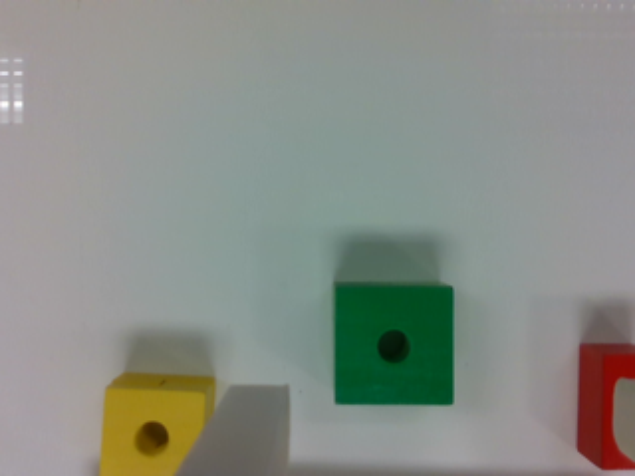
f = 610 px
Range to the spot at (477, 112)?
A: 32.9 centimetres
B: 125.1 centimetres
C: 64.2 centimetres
A
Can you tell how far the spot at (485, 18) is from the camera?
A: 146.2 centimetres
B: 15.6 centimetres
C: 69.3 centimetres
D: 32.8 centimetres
D
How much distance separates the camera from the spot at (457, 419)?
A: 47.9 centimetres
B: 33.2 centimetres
B
